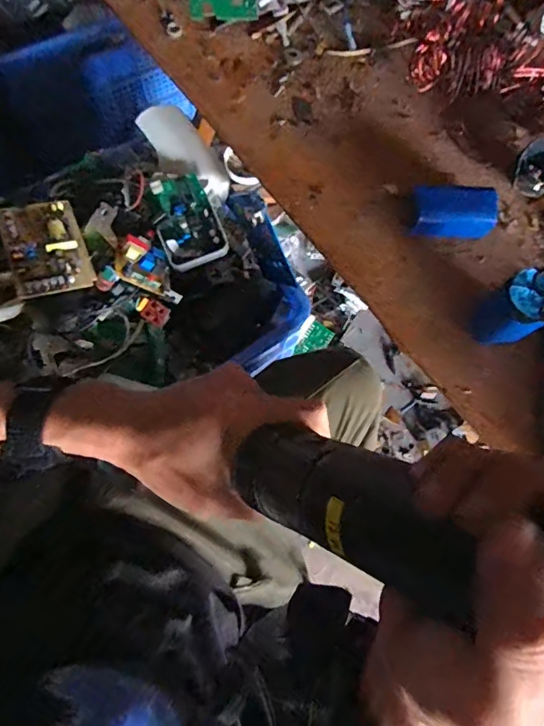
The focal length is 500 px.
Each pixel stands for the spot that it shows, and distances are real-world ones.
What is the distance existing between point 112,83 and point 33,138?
0.211 metres

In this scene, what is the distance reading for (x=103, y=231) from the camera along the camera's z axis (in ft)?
2.220

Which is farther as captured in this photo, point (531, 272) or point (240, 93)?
point (240, 93)

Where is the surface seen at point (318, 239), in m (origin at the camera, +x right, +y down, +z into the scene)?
(0.043, -0.114, 0.463)

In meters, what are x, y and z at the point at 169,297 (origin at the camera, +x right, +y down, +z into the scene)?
(-0.143, -0.092, 0.691)

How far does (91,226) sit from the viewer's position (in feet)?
2.221

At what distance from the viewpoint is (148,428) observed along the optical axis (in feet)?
0.987

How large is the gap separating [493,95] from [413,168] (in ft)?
0.343

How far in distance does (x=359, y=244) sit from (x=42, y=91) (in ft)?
3.039

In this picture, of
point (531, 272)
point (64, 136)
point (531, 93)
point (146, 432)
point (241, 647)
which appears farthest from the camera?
point (64, 136)

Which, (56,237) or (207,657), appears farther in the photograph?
(56,237)

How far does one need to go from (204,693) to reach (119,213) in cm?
57.5

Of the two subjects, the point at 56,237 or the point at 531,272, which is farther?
the point at 56,237

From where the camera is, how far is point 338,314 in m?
1.206

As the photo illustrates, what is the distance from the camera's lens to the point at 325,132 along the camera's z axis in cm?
48.1

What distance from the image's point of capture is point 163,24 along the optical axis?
1.657ft

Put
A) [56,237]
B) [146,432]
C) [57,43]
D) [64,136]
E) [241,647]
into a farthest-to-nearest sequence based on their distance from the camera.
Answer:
[64,136] → [57,43] → [56,237] → [241,647] → [146,432]

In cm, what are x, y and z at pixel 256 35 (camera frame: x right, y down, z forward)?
(-1.6, -32.9, 50.2)

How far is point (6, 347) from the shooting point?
679mm

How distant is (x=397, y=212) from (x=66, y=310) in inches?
17.49

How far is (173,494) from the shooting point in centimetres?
29.7

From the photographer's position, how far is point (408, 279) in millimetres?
452

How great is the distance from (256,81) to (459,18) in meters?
0.197
